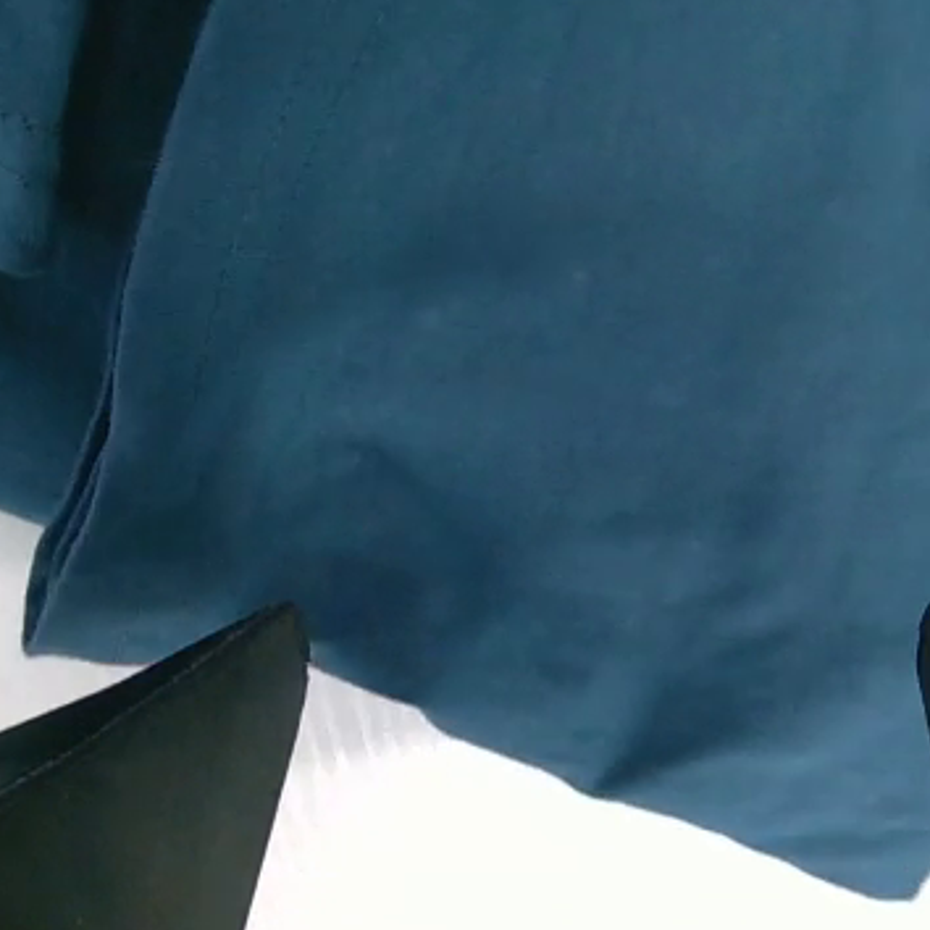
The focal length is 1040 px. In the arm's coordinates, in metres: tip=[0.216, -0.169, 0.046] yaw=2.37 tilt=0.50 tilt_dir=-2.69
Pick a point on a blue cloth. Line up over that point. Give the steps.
Blue cloth: pixel (671, 271)
Spot straight below the gripper: (581, 560)
Error right in the picture ≈ 0.014 m
Error up in the picture ≈ 0.047 m
Picture right, in the arm's axes = (cos(yaw), sin(yaw)) = (cos(2.37), sin(2.37)) = (-0.717, 0.697)
Picture up, in the arm's axes = (-sin(yaw), cos(yaw)) = (-0.697, -0.717)
Move = error right × picture right + error up × picture up = 0.014 × (-0.717, 0.697) + 0.047 × (-0.697, -0.717) = (-0.043, -0.024) m
Target = tip + move = (0.216, -0.169) + (-0.043, -0.024) = (0.173, -0.193) m
Length of the move = √((-0.043)² + (-0.024)²) = 0.049 m
Already lined up (within 0.02 m)? 0.049 ≥ 0.02, so no
